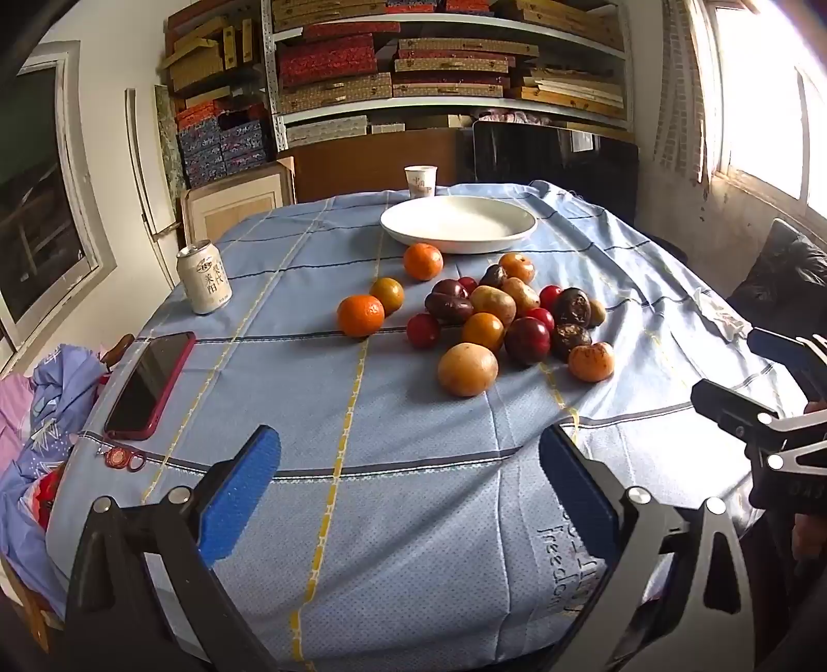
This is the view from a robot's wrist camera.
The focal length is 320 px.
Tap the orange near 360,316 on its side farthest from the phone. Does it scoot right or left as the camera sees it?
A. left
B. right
A
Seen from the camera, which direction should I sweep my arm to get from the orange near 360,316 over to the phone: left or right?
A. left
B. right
A
